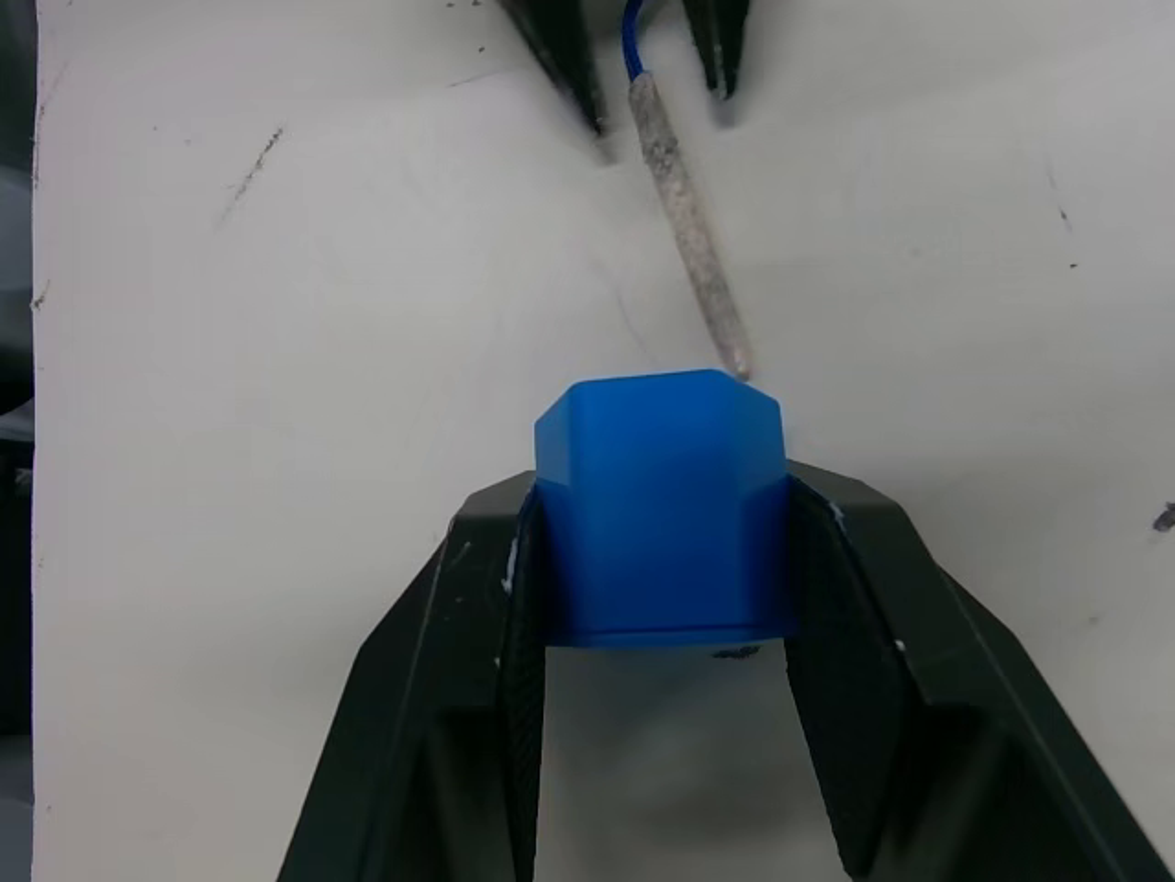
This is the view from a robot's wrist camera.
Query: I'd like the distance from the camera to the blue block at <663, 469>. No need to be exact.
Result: 3 inches
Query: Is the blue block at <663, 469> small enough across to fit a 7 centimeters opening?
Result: Yes
